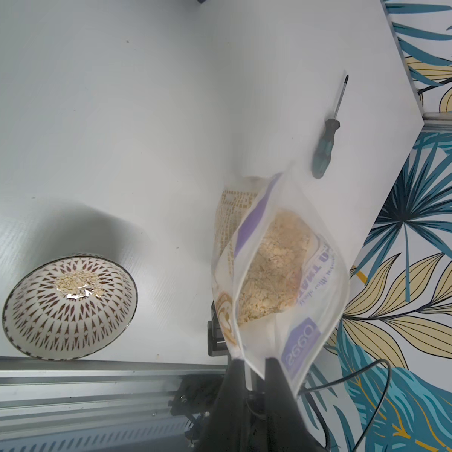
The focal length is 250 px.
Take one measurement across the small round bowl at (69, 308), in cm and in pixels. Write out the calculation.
Real size ~ 10.4 cm
Edge pixels: (55, 260), (84, 356)
Size in pixels = sqrt((84 - 55)**2 + (356 - 260)**2) = 100 px
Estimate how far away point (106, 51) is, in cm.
26.0
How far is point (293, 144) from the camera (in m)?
0.440
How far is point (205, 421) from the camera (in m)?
0.494
